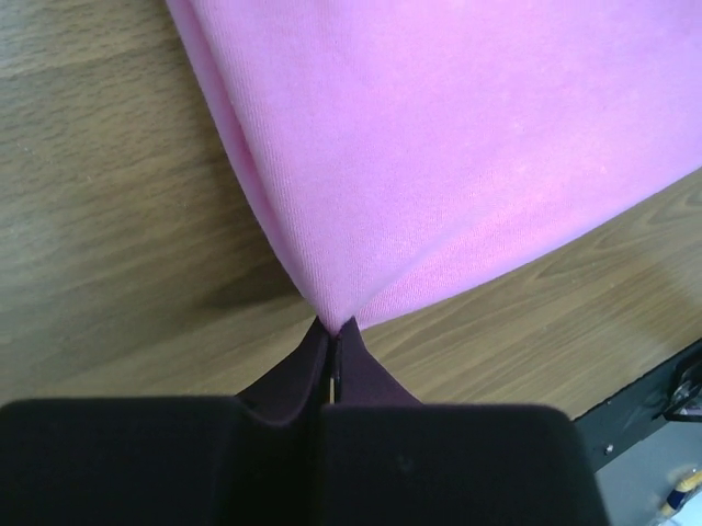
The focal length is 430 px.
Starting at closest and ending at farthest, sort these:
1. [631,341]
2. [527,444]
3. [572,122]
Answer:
[527,444]
[572,122]
[631,341]

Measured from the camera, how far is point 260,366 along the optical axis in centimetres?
17.4

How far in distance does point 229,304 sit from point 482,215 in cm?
10.0

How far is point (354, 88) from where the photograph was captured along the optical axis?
0.13 metres

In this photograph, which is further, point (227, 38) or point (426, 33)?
point (426, 33)

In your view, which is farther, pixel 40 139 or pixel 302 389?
pixel 40 139

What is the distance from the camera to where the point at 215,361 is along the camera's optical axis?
0.532ft

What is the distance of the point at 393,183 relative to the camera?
0.14 meters

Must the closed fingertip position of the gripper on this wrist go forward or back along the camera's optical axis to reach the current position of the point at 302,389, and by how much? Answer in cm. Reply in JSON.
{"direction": "back", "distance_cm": 6.7}

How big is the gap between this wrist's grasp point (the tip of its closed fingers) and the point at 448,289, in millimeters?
46

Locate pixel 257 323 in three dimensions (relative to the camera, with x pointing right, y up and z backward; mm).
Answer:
(-37, -21, -163)

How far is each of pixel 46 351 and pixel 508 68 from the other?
17.8 centimetres

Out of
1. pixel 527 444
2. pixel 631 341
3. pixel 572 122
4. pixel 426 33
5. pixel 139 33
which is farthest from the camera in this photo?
pixel 631 341

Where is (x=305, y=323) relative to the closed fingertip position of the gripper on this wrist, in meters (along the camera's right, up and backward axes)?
(-0.013, -0.004, -0.025)

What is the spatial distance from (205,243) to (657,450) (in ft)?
2.08

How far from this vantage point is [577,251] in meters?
0.24

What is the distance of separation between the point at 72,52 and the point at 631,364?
0.42 m

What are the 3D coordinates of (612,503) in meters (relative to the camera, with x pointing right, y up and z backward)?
(0.345, -0.313, -0.565)

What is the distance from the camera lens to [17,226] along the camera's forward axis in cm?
11.2

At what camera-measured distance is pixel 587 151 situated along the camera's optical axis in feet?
0.60

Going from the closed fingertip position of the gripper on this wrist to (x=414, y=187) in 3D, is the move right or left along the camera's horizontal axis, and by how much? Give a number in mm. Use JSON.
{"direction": "right", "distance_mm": 27}

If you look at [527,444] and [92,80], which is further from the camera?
[92,80]

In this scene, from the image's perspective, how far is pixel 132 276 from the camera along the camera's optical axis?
0.13 m

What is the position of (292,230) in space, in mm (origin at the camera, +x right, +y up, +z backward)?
(-19, 11, -131)

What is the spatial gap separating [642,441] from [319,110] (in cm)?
55.1

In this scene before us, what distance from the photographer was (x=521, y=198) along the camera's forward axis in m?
0.17
